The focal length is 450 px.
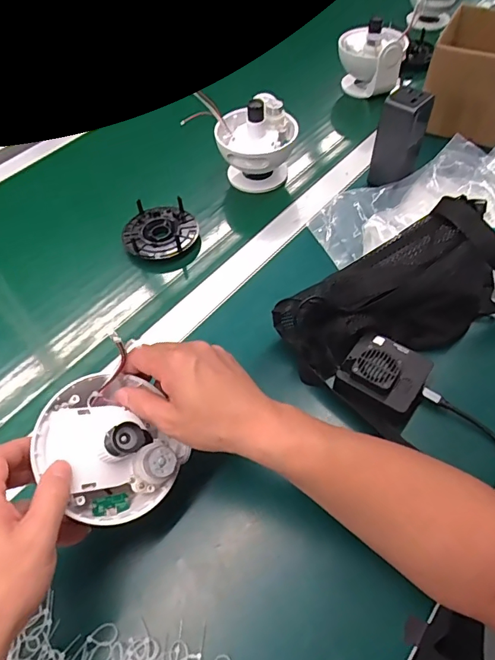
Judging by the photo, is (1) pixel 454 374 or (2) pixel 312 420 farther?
(1) pixel 454 374

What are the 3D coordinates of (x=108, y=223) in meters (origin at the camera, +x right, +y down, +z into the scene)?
(-0.261, -0.201, 0.855)

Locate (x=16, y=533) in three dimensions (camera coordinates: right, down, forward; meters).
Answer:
(-0.143, 0.126, 0.280)

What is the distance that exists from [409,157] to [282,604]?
541 mm

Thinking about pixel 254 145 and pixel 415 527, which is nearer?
pixel 415 527

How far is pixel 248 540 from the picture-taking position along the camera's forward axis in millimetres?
397

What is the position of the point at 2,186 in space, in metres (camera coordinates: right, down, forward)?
(-0.399, -0.234, 0.738)

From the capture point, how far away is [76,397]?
0.359 m

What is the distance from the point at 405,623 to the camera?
0.362 metres

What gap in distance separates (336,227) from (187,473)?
0.354m

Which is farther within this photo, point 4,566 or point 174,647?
point 174,647

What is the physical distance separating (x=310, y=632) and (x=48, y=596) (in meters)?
0.216

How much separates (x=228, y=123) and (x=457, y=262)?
38.2 centimetres

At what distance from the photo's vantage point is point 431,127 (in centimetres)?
69.1

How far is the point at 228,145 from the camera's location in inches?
24.46

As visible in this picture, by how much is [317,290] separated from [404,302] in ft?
0.296

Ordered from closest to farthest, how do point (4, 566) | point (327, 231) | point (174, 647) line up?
point (4, 566), point (174, 647), point (327, 231)

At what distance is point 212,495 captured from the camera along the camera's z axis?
1.372ft

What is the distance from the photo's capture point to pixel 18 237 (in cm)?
80.8

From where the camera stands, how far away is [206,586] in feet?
1.253

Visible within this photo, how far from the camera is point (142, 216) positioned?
628 millimetres

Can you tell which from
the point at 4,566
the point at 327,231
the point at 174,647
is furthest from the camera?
the point at 327,231

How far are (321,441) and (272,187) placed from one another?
0.455 metres
